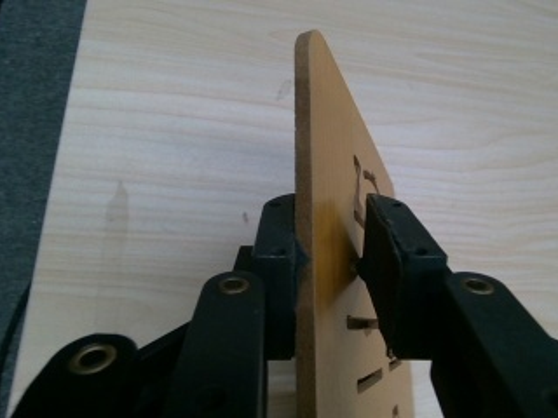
depth from camera for the board at x=323, y=175
Answer:
0.092m
Work out how far the spot at x=91, y=61 is from the camera's viewpoint.
Answer:
0.204m
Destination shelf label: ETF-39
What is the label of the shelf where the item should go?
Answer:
The item should go to the shelf labelled ETF-39.
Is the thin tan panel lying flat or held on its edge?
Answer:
Held on its edge
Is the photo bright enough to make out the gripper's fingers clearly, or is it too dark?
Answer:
Bright enough
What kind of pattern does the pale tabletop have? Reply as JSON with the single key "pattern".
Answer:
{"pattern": "wood grain"}
